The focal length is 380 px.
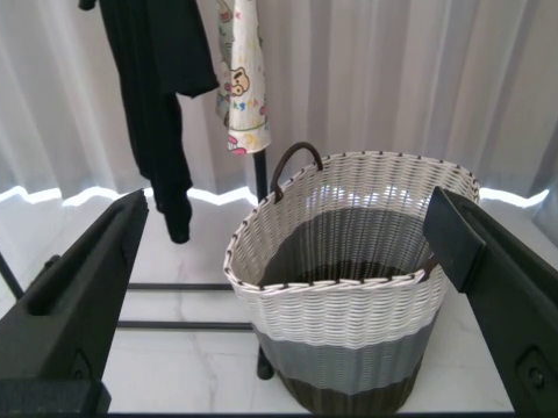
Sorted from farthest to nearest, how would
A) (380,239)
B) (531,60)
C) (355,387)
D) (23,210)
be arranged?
(23,210)
(531,60)
(380,239)
(355,387)

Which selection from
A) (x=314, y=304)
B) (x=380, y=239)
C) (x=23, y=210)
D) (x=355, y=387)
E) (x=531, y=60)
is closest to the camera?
(x=314, y=304)

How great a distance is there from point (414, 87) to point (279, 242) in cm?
82.2

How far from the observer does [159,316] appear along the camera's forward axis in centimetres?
106.0

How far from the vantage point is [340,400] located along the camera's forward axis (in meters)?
0.725

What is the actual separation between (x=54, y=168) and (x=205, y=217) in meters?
0.671

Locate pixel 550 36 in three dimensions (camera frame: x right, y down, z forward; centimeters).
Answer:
(79.8, -51.0, 115.0)

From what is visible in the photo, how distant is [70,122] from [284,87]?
0.843m

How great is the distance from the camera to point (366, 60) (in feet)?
3.977

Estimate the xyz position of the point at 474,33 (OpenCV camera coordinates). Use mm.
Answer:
(590, -534, 1171)

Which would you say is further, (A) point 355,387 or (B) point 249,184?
(B) point 249,184

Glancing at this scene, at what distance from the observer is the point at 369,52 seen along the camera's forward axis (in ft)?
3.929

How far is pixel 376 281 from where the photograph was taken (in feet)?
1.694

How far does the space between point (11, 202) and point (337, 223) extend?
1395mm

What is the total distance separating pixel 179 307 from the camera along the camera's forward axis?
1.088m

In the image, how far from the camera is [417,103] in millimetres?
1311

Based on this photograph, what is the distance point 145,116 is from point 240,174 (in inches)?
33.71

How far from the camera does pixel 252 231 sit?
0.656m

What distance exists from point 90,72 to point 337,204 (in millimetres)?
1016

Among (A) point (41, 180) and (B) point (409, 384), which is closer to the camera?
(B) point (409, 384)

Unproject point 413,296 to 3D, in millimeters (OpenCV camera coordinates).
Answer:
(190, 125, 550)

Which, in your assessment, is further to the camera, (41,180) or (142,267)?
(41,180)

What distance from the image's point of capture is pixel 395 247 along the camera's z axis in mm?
956
